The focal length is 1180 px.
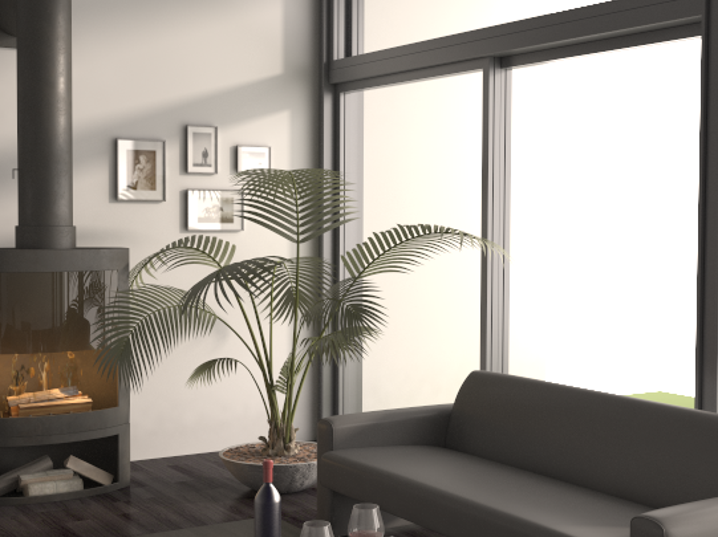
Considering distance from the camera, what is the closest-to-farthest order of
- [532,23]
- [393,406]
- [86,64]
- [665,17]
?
[665,17] < [532,23] < [86,64] < [393,406]

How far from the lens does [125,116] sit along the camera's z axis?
21.9 feet

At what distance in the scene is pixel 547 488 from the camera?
4314 mm

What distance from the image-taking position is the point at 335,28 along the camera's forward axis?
23.5ft

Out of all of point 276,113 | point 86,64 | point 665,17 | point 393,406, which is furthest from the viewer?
point 393,406

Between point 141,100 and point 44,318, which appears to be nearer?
point 44,318

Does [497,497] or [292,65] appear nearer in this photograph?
[497,497]

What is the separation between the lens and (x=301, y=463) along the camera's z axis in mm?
5824

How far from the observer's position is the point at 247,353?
281 inches

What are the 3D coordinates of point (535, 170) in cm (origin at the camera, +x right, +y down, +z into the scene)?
(124, -69, 821)

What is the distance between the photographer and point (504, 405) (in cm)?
501

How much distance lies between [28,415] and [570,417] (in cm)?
276

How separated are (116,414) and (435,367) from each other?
2507mm

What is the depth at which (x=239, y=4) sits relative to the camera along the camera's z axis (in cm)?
702

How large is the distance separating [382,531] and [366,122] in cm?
422

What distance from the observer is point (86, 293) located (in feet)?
19.3

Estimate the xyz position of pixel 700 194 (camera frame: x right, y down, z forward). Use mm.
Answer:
(1352, -295, 4606)

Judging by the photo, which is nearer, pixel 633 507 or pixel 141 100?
pixel 633 507

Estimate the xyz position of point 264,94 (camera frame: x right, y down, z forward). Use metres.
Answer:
(-0.57, -1.05, 7.12)

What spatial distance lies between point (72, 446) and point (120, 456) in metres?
0.33

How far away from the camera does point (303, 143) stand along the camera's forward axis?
7.27 meters

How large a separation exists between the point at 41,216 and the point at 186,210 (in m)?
1.21

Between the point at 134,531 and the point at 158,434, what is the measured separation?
5.25 ft
